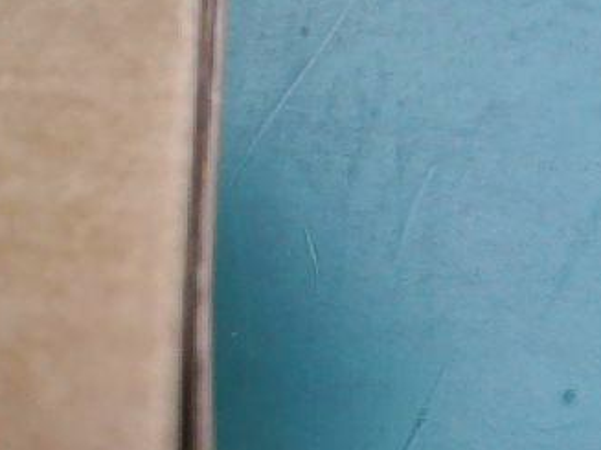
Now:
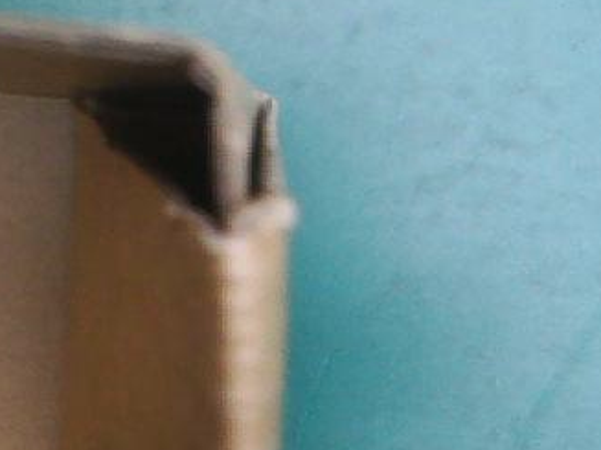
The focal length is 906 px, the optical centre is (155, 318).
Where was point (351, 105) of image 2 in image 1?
out of view
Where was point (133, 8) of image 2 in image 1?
out of view
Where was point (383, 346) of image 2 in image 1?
[478, 159]
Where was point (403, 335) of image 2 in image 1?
[494, 150]
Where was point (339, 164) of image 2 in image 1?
[453, 16]
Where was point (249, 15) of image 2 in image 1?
out of view
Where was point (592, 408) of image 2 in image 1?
out of view
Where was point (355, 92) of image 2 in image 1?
out of view
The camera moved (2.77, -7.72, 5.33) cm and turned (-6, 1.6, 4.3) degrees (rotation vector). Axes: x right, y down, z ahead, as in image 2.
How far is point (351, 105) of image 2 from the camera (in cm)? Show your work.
Match in image 1: out of view, so can't triangulate
Depth: about 16.9 cm
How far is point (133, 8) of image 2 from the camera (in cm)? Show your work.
Match in image 1: out of view, so can't triangulate
Depth: about 17.0 cm
